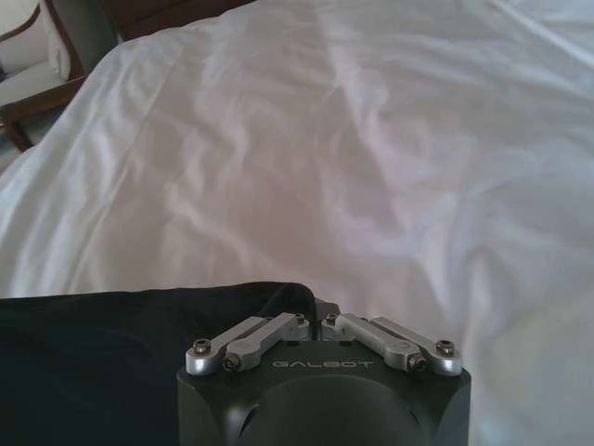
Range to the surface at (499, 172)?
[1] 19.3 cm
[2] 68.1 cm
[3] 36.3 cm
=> [3] 36.3 cm
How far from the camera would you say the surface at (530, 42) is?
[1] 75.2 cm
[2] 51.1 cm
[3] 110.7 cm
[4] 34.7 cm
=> [2] 51.1 cm
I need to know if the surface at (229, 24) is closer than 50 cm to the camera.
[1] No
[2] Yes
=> [1] No
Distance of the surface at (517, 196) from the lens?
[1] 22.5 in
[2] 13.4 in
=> [2] 13.4 in
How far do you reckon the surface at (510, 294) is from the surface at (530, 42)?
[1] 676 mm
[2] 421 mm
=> [2] 421 mm
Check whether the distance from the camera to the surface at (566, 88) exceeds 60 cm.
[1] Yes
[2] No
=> [2] No
